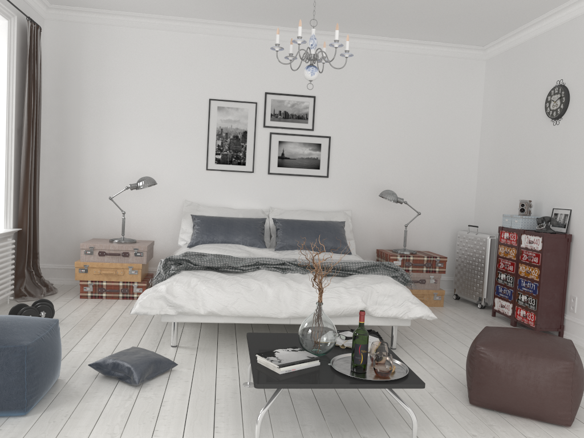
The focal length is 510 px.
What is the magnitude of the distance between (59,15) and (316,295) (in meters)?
4.26

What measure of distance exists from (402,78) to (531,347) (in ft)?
13.2

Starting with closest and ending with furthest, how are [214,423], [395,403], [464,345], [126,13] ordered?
[214,423] < [395,403] < [464,345] < [126,13]

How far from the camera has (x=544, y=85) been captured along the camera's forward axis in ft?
16.4

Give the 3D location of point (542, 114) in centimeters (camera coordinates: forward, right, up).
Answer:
(502, 248, 103)

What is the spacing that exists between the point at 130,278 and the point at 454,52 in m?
4.53

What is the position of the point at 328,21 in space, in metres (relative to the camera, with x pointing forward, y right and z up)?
(5.48, 0.40, 2.13)

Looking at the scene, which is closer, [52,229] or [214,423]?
[214,423]

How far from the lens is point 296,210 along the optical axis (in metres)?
5.74

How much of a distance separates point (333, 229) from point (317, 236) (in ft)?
0.73

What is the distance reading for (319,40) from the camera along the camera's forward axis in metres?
5.87

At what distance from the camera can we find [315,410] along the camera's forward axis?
2.76 meters

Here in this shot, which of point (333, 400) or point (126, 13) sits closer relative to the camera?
point (333, 400)

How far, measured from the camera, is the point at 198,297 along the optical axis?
3596mm

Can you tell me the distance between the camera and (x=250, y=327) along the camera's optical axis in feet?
14.3

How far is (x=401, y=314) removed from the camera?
369 cm

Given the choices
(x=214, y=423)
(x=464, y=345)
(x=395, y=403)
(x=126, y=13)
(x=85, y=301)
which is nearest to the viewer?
(x=214, y=423)

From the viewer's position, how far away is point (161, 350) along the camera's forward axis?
11.9 ft

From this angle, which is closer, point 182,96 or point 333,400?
point 333,400

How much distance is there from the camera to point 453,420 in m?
2.74

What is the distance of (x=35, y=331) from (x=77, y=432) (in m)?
0.60

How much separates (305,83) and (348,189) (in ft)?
4.40

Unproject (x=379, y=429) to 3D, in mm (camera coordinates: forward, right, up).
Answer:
(2583, 447, -1076)
